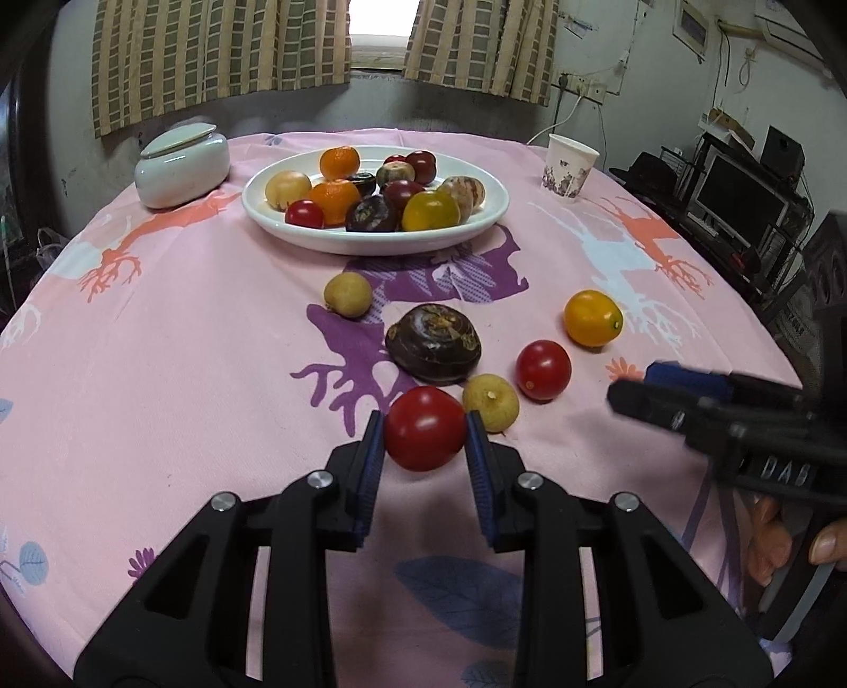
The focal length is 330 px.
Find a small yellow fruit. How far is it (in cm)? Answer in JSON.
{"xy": [489, 395], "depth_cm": 14.1}
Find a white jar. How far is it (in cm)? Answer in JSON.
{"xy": [183, 163], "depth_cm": 25.9}
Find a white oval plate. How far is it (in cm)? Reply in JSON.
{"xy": [339, 242], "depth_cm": 20.2}
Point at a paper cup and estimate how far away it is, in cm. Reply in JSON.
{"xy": [571, 159], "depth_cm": 33.6}
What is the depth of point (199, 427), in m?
0.128
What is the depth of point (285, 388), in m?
0.152
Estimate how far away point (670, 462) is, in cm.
14.2
